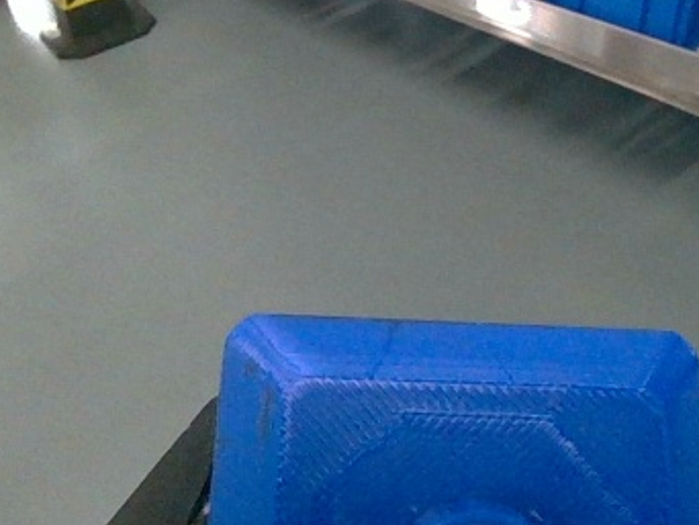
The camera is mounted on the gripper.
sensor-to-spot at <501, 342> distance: 72 millimeters
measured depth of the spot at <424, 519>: 67 millimeters
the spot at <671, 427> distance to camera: 68 millimeters
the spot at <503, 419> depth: 67 millimeters
